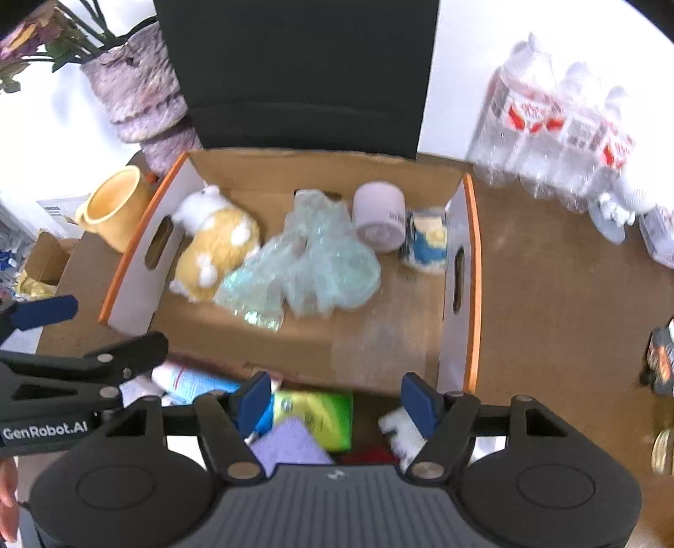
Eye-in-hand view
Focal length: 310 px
Estimate the distance from the camera to the purple cloth near (x=291, y=447). Answer in a sentence.
=> The image puts the purple cloth near (x=291, y=447) at a depth of 8 inches.
For this image, determine the depth of the surface at (x=353, y=415). Answer in a sentence.
=> By my estimate, the surface at (x=353, y=415) is 10 inches from the camera.
Compute the depth of the surface at (x=581, y=237) in camera coordinates. Answer in a sentence.
=> The camera sees the surface at (x=581, y=237) at a depth of 13 inches.
Quick one: depth of the surface at (x=541, y=159)? Answer in a sentence.
=> The camera depth at the surface at (x=541, y=159) is 13 inches.
